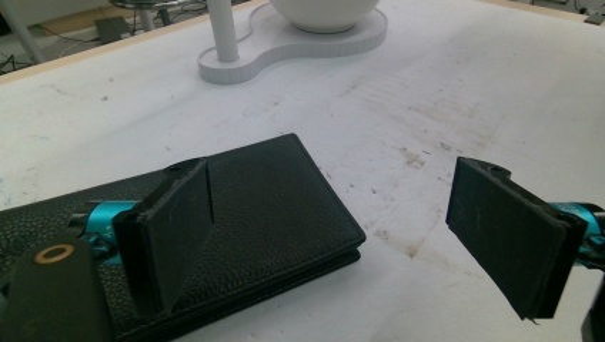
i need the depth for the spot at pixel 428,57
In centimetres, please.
33.5cm
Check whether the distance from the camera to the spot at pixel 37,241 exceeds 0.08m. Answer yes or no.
yes
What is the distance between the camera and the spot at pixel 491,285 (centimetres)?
15.2cm
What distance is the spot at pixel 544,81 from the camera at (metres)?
0.300m
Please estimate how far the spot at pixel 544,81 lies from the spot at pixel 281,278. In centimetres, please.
32.3cm
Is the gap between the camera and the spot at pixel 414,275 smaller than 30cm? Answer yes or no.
yes
